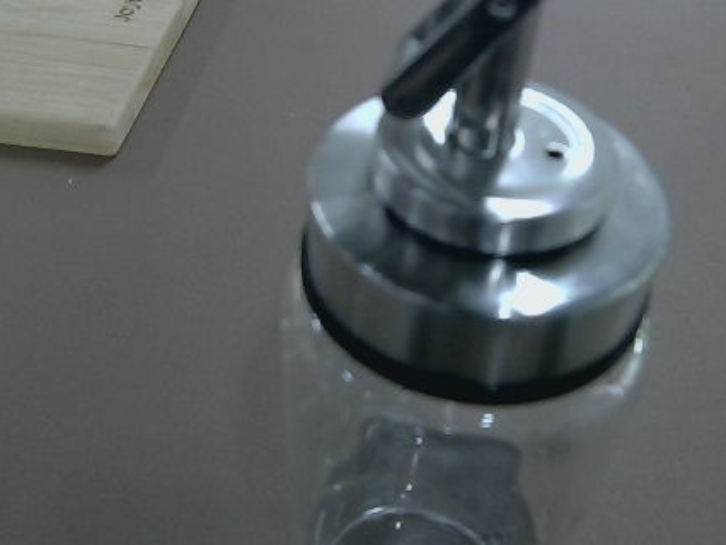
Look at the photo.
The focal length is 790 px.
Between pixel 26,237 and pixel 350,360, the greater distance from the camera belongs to pixel 26,237.
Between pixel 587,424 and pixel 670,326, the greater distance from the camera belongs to pixel 670,326.
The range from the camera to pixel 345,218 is 4.1 in.
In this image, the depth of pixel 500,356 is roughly 3.9 in.
